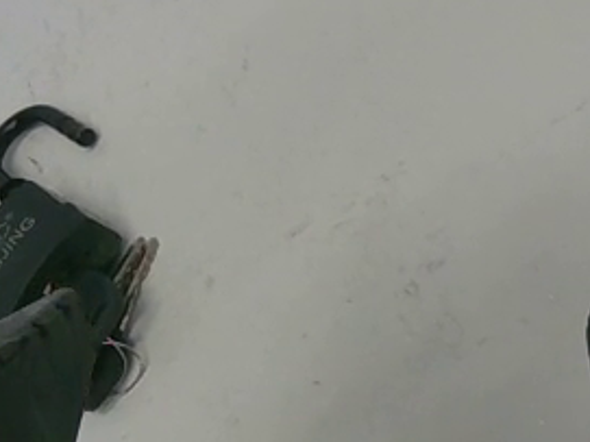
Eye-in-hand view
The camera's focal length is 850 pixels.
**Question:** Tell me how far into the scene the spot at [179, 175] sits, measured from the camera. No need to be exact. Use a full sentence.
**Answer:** Along the camera's viewing axis, the spot at [179, 175] is 32 centimeters out.

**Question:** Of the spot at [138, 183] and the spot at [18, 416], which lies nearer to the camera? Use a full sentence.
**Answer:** Depth-wise, of the spot at [138, 183] and the spot at [18, 416], the nearer is the spot at [18, 416].

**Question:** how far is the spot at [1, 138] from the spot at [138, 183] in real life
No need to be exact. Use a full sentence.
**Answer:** The direct distance between the spot at [138, 183] and the spot at [1, 138] works out to 8 centimeters.

